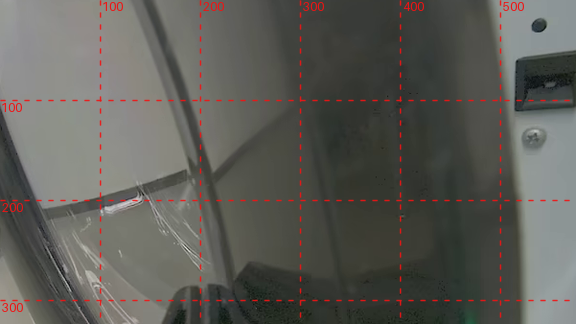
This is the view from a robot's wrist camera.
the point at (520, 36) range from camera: 7.9 inches.
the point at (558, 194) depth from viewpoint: 8.3 inches.
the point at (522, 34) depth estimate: 7.9 inches.
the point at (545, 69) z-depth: 7.9 inches.
